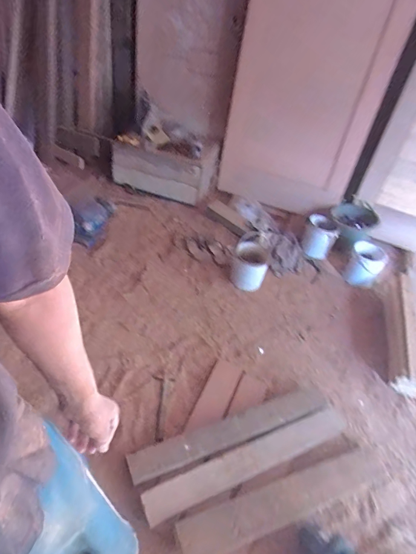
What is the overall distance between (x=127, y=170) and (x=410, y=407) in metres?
1.901

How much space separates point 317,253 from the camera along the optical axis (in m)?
1.983

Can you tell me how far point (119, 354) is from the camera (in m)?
1.482

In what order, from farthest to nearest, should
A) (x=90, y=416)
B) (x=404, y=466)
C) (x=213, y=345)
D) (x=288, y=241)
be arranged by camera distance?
(x=288, y=241) > (x=213, y=345) > (x=404, y=466) > (x=90, y=416)

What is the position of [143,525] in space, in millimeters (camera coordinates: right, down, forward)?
(-185, 716, 1037)

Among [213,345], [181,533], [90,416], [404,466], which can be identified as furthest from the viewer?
[213,345]

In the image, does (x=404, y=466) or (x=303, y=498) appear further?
(x=404, y=466)

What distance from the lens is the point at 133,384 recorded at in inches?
55.21

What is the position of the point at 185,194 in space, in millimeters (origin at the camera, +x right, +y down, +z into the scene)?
(-136, -497, 2161)

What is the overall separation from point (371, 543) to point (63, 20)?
99.43 inches

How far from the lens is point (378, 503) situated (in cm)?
116.7

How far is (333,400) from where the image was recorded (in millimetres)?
1431

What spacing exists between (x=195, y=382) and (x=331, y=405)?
1.721 ft

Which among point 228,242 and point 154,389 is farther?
point 228,242

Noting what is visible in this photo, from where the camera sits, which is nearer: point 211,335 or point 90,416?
point 90,416

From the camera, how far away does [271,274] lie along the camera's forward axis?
6.129 feet

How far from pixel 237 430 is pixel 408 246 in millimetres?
1412

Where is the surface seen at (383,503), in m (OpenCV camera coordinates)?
(0.566, 0.732, 1.168)

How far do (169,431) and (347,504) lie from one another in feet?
2.036

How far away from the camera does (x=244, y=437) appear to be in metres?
1.222

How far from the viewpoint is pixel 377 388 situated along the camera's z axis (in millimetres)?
1451

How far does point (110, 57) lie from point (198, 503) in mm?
2181

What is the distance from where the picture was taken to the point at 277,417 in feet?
4.216
